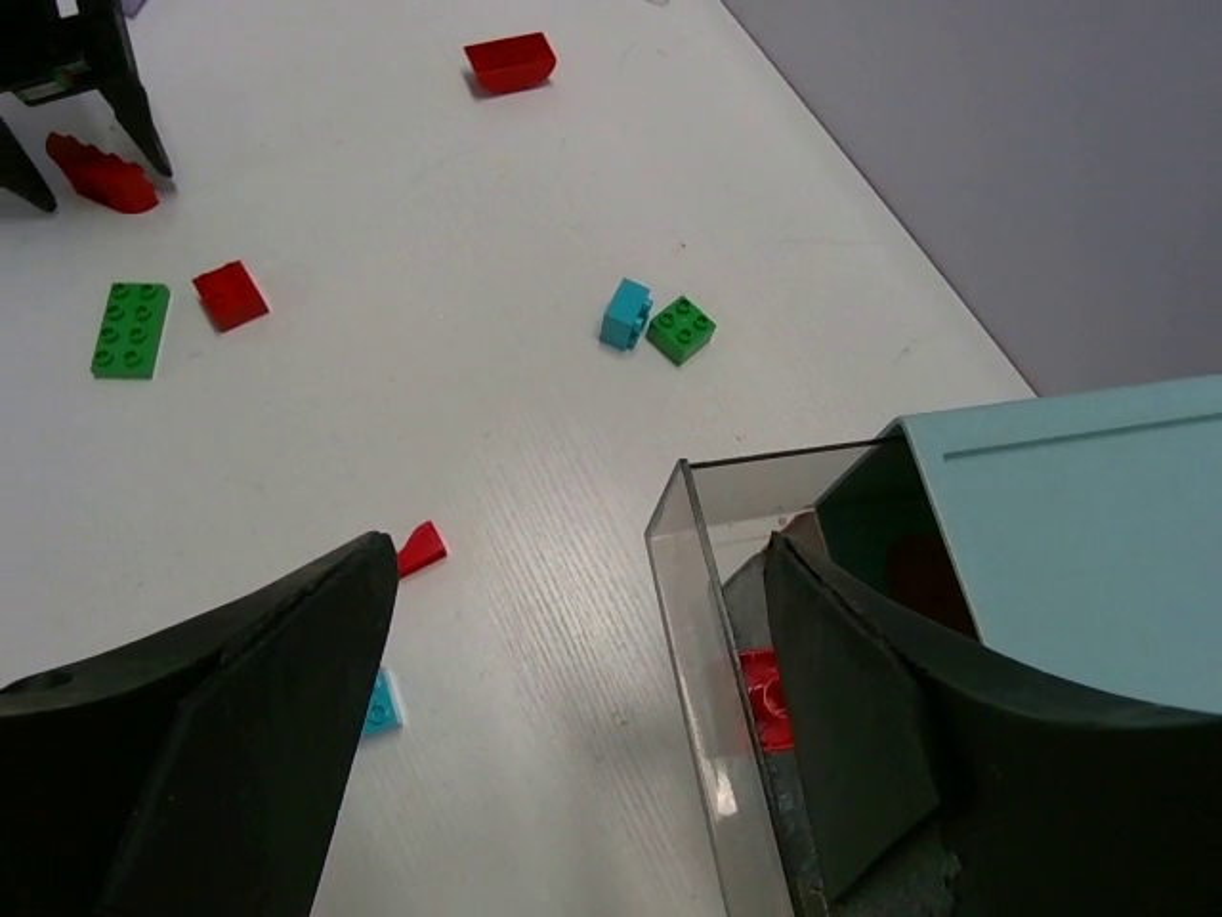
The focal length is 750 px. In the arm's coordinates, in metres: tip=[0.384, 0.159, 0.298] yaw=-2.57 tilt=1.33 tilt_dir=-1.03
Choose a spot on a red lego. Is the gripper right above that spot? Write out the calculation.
Red lego: pixel (231, 300)
Going straight down, the gripper lands at: (529, 720)
Gap right in the picture ≈ -0.197 m
Gap up in the picture ≈ 0.239 m
Picture right, in the arm's axes = (cos(yaw), sin(yaw)) = (cos(-2.57), sin(-2.57)) = (-0.841, -0.541)
Picture up, in the arm's axes = (-sin(yaw), cos(yaw)) = (0.541, -0.841)
Move = gap right × picture right + gap up × picture up = -0.197 × (-0.841, -0.541) + 0.239 × (0.541, -0.841) = (0.295, -0.094) m
Goal = tip + move = (0.384, 0.159) + (0.295, -0.094) = (0.679, 0.065) m
Length of the move = √(0.295² + (-0.094)²) = 0.310 m
Lined up (within 0.02 m)? 0.310 ≥ 0.02, so no
